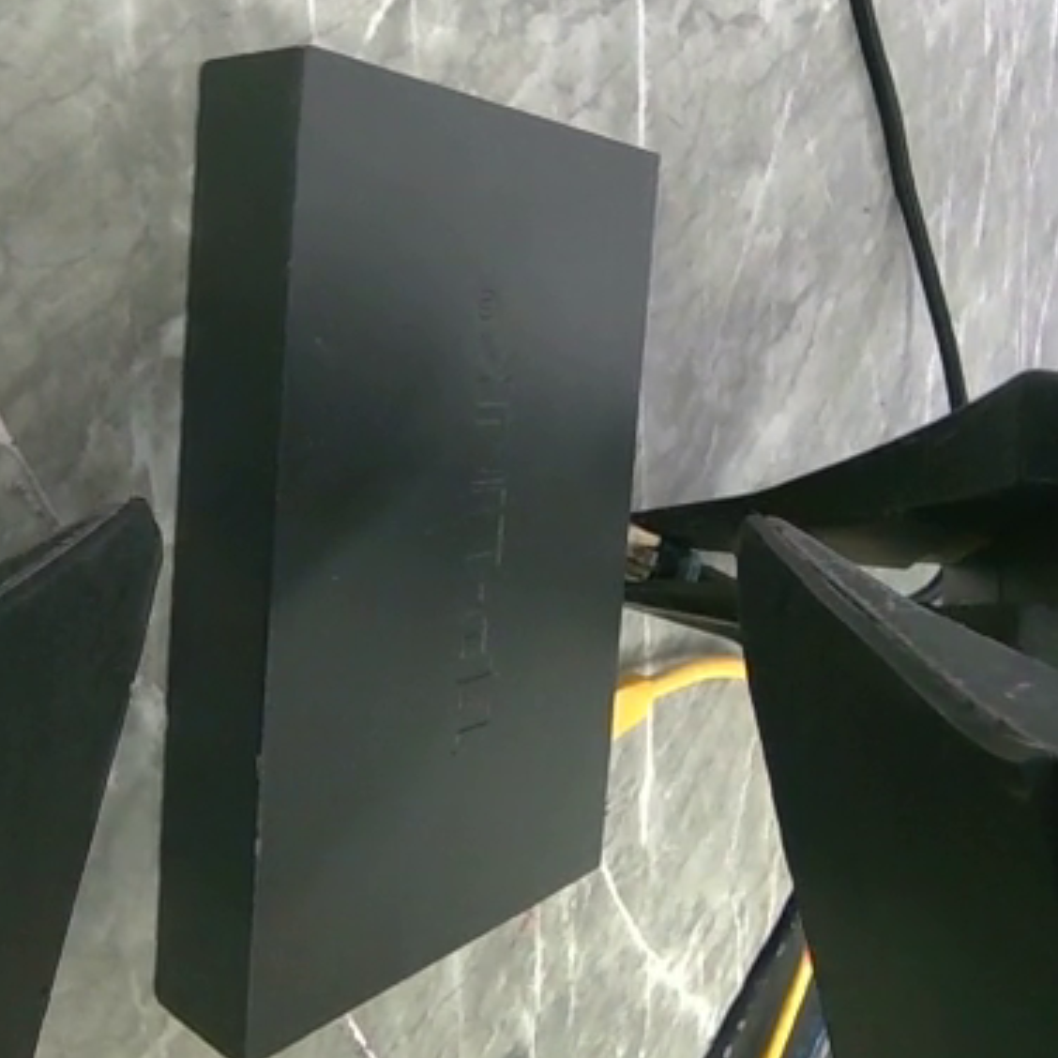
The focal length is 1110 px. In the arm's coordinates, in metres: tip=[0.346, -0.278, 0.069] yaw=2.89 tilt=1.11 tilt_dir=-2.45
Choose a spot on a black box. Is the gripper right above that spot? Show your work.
Black box: pixel (423, 257)
Where the gripper would land: (301, 512)
Gap right in the picture ≈ 0.025 m
Gap up in the picture ≈ 0.040 m
Picture right, in the arm's axes = (cos(yaw), sin(yaw)) = (cos(2.89), sin(2.89)) = (-0.969, 0.249)
Picture up, in the arm's axes = (-sin(yaw), cos(yaw)) = (-0.249, -0.969)
Move = gap right × picture right + gap up × picture up = 0.025 × (-0.969, 0.249) + 0.040 × (-0.249, -0.969) = (-0.034, -0.033) m
Target = tip + move = (0.346, -0.278) + (-0.034, -0.033) = (0.312, -0.311) m
Distance to move = √((-0.034)² + (-0.033)²) = 0.047 m
Lined up (within 0.02 m)? 0.047 ≥ 0.02, so no
